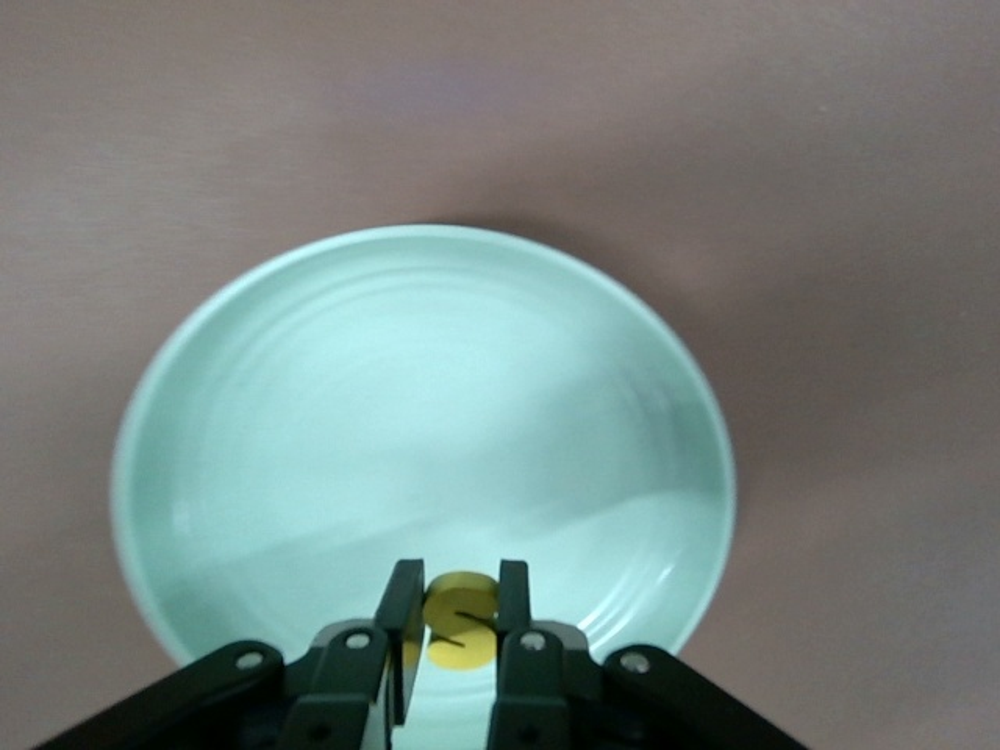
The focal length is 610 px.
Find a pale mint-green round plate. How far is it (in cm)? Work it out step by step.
Location: (453, 397)
Edges: (118, 445), (728, 438)
Size in pixels = sqrt((728 - 118)^2 + (445 - 438)^2) = 610 px
True size ≈ 18.9 cm
Depth = focal length * true size / size in pixels = 610 * 18.9 / 610 = 18.9 cm
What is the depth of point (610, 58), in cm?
18.1
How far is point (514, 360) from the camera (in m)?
0.201
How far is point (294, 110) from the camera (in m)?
0.180
